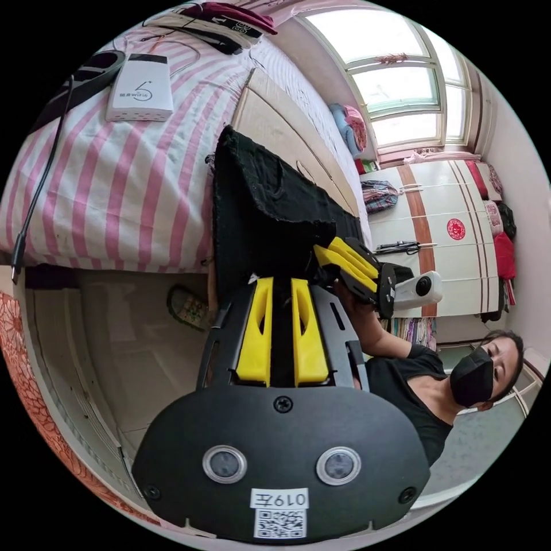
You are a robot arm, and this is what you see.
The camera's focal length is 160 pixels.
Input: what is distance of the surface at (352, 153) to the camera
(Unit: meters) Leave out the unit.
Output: 1.98
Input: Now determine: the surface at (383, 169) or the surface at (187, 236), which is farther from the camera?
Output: surface at (383, 169)
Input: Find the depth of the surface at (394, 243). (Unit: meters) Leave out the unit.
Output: 2.49
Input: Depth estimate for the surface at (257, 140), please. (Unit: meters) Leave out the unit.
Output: 0.29
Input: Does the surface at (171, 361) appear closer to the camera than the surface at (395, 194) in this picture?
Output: Yes.
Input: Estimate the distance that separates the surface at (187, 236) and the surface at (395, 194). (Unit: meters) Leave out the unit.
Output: 3.54
